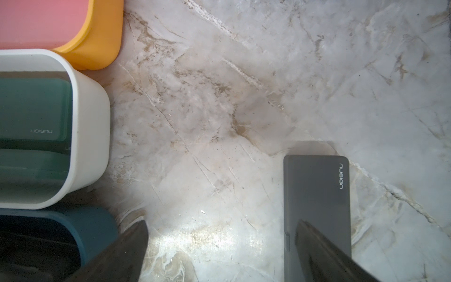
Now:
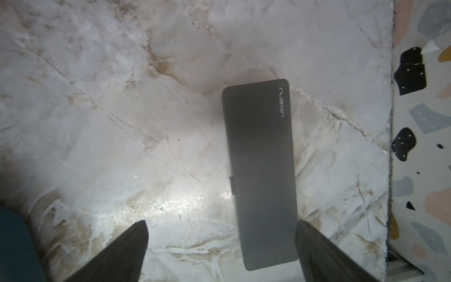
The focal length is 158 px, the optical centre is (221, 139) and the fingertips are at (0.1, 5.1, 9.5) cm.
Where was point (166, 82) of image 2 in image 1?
[241, 141]
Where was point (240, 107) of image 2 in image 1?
[302, 173]
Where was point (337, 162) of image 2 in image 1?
[397, 244]
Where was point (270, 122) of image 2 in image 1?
[329, 191]
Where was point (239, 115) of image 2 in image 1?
[300, 180]
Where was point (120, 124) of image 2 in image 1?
[200, 166]
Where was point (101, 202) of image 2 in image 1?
[171, 227]
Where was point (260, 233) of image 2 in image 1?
out of view
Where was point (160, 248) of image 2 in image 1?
out of view
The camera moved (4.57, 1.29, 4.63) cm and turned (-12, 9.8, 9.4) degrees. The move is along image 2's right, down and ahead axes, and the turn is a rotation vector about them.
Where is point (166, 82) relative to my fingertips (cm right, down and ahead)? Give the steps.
Match in image 1: (241, 141)
Lens distortion: small
Without the rotation = (241, 141) rotated by (12, -9.8, -9.4) degrees = (211, 107)
Shift in x = 211 − 166 = 45 px
Pixels from centre = 211 − 221 = -10 px
Depth = (focal length × move right − pixels from centre × move ahead) ÷ shift = (158 × 4.57 − (-10) × 4.63) ÷ 45 = (722.06 − (-46.3)) ÷ 45 = 768.36 ÷ 45 = 17.1 cm
Right of the camera ≈ -6.0 cm
Down from the camera ≈ -5.8 cm
Offset = (right, down, depth) − fingertips = (-6.0, -5.8, 17.1) − (0.1, 5.1, 9.5) = (-6.1, -10.9, 7.6) cm
Between the fingers? no
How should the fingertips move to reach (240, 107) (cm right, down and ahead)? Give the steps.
Match in image 1: (302, 173)
Lens distortion: small
Without the rotation = (302, 173) rotated by (12, -9.8, -9.4) degrees = (271, 128)
Shift in x = 271 − 240 = 31 px
Pixels from centre = 271 − 221 = 50 px
Depth = (focal length × move right − pixels from centre × move ahead) ÷ shift = (158 × 4.57 − 50 × 4.63) ÷ 31 = (722.06 − 231.5) ÷ 31 = 490.56 ÷ 31 = 15.8 cm
Right of the camera ≈ 1.9 cm
Down from the camera ≈ -3.0 cm
Offset = (right, down, depth) − fingertips = (1.9, -3.0, 15.8) − (0.1, 5.1, 9.5) = (1.8, -8.1, 6.3) cm
Between the fingers? no
